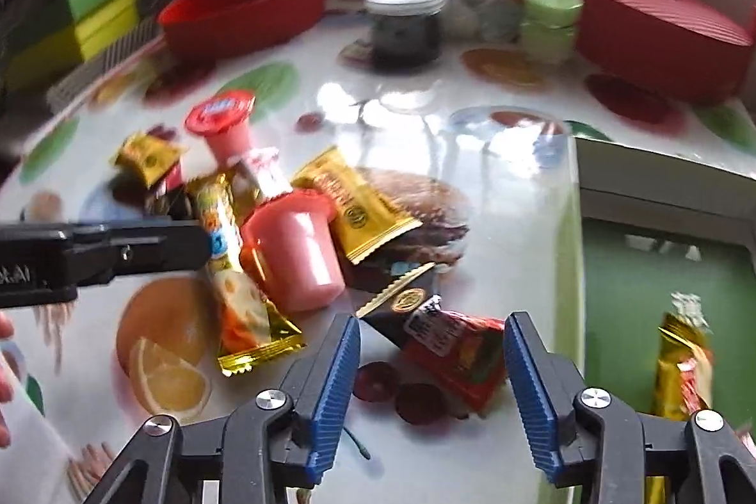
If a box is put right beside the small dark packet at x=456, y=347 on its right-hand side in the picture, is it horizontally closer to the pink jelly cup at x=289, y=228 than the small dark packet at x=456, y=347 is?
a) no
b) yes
a) no
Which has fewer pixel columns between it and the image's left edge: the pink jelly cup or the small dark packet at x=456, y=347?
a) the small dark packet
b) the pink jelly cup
b) the pink jelly cup
